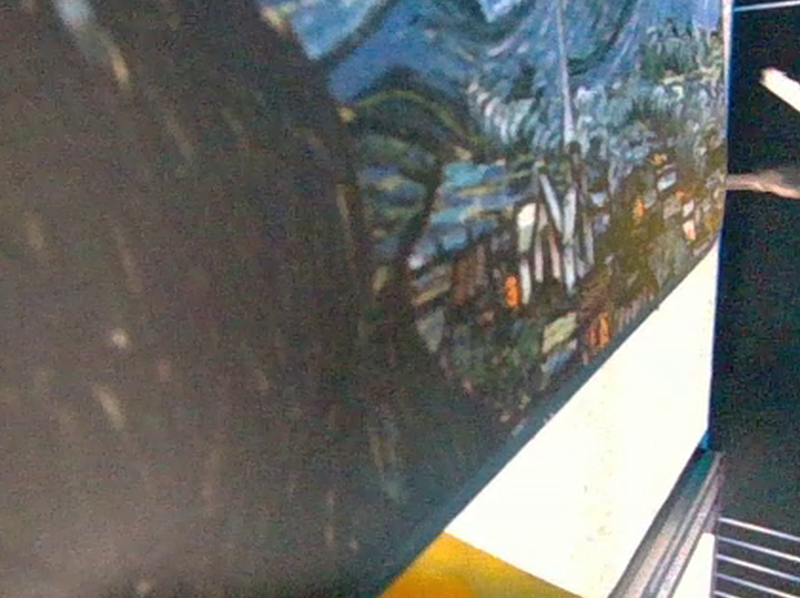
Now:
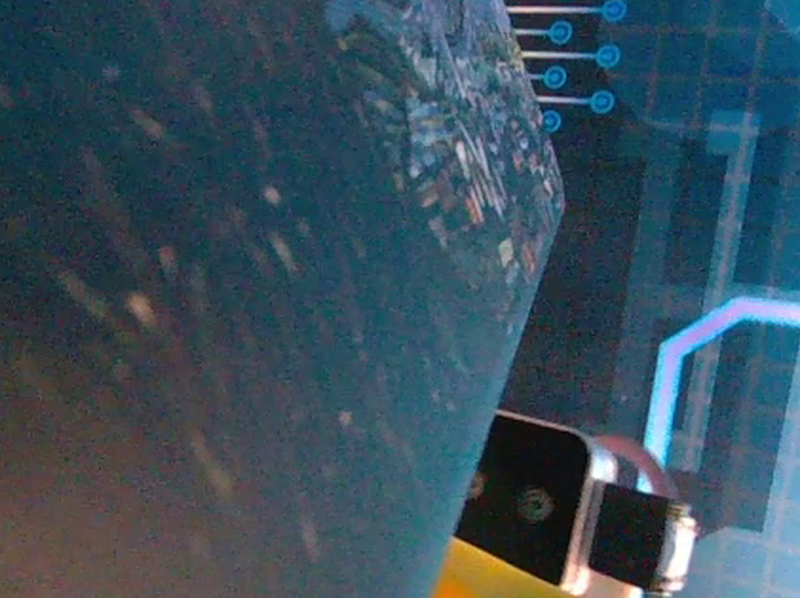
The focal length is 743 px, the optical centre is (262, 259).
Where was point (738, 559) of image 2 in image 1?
out of view
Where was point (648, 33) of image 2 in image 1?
out of view
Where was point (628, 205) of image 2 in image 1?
out of view
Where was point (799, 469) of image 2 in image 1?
out of view
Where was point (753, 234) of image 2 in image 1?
out of view
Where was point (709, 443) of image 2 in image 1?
out of view
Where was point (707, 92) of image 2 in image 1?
out of view
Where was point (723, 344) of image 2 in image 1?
out of view
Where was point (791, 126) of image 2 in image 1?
out of view
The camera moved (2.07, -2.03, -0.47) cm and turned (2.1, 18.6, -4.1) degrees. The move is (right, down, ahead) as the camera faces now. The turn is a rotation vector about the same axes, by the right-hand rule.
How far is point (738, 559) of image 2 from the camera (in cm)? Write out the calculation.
In image 1: out of view, so can't triangulate
Depth by eye ≈ 61.0 cm
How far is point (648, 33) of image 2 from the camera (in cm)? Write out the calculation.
In image 1: out of view, so can't triangulate
Depth by eye ≈ 59.0 cm
